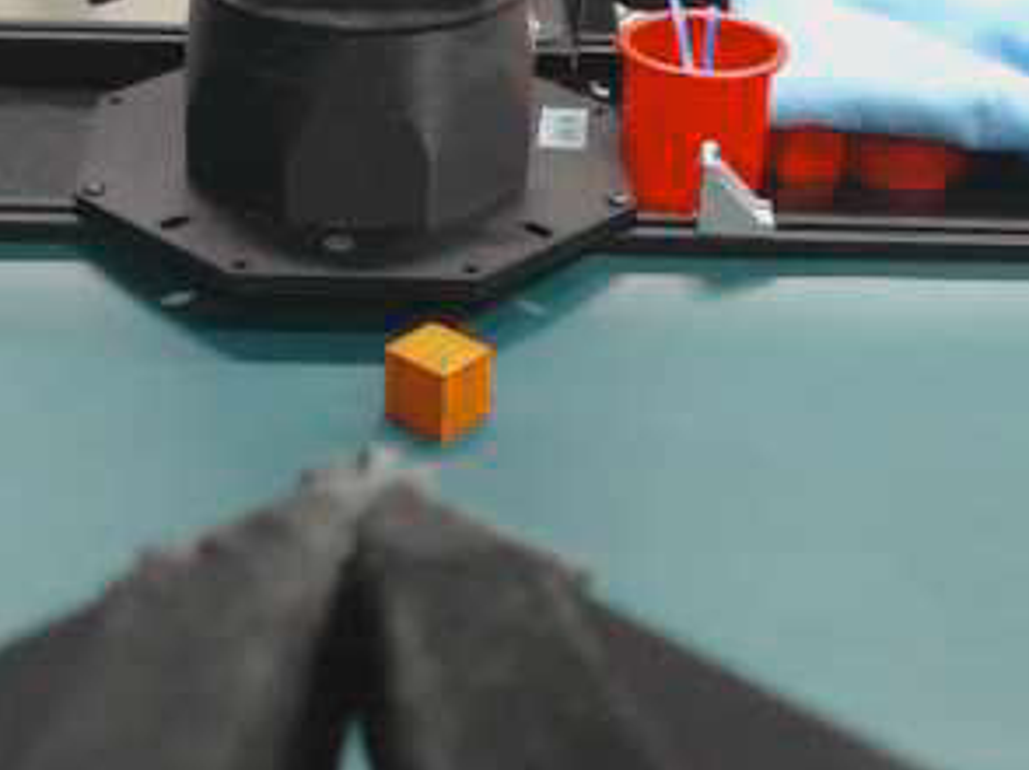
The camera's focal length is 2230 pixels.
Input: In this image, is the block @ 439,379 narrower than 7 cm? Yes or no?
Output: yes
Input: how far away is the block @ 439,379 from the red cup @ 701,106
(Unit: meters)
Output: 0.181 m
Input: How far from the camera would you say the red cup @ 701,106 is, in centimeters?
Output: 79.7 cm
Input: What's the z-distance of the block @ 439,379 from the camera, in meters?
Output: 0.685 m
